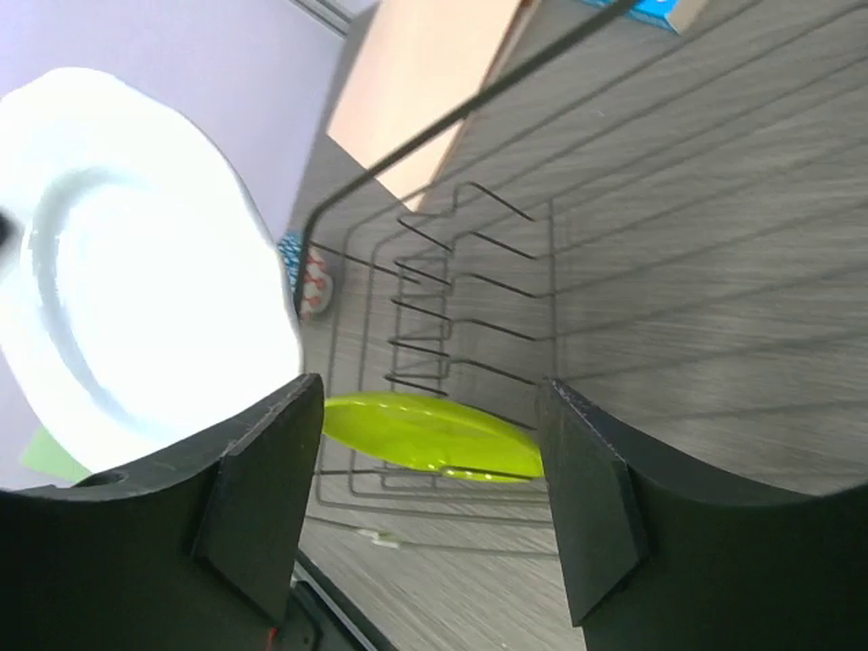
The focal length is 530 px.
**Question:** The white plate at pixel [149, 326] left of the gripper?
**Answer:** Yes.

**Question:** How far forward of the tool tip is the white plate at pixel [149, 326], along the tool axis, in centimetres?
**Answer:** Around 3.3 centimetres.

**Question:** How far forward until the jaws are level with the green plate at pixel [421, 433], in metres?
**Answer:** Around 0.062 metres.

